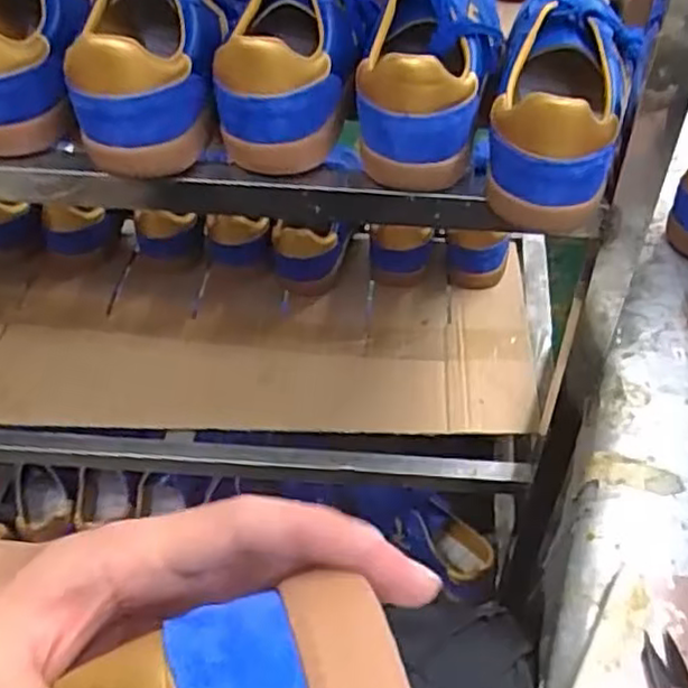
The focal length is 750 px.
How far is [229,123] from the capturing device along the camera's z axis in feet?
1.580

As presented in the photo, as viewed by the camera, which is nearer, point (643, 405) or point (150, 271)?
point (643, 405)

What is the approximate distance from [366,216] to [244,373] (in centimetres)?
37.9

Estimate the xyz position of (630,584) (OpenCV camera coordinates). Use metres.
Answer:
(0.174, 0.145, 0.451)

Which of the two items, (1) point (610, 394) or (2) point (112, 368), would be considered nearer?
(1) point (610, 394)

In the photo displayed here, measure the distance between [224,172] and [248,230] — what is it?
0.389m

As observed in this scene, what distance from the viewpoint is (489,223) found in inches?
19.77

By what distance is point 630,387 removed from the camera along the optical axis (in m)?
0.561

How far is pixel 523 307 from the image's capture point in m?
0.907

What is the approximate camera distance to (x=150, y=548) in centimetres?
25.4

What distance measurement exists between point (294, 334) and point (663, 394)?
0.447 meters

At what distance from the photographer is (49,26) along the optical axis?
517 millimetres

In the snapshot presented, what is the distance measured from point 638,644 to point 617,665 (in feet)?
0.065

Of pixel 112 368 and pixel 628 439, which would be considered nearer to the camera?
pixel 628 439

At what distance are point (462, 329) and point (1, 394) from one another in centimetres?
51.4

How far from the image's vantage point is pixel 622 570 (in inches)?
18.05

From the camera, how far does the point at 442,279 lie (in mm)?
916

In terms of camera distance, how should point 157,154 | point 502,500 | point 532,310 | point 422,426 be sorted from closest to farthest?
point 157,154 → point 422,426 → point 532,310 → point 502,500

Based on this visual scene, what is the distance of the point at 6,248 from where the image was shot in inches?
38.38

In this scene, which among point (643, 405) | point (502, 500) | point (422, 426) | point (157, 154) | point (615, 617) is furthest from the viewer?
point (502, 500)

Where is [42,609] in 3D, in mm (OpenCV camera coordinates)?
(-92, 81, 252)

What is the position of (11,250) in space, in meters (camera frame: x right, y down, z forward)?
(-0.409, -0.119, 0.975)

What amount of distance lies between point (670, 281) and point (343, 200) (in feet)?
1.041
